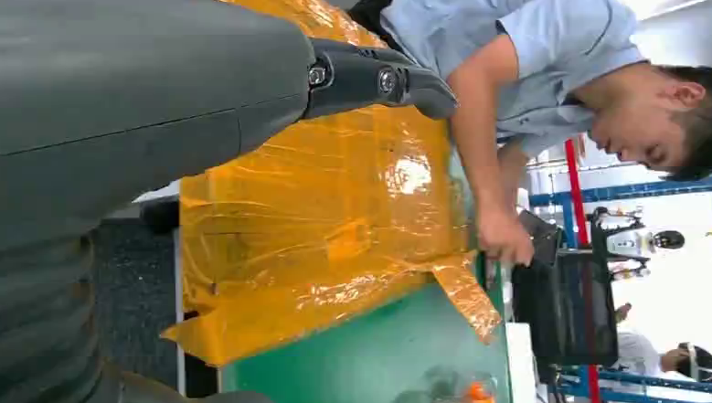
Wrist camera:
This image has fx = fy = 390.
> Give the depth of the surface at <291, 239> relative to the camera. (Unit: centimeters) A rough figure will do.
34
> How much farther than the surface at <328, 135> is the surface at <432, 13> from the camera? (Unit: centimeters) A rough figure will do.
34
> What's the camera's distance to the surface at <483, 276>? (Unit: centimeters) A rough figure will do.
80
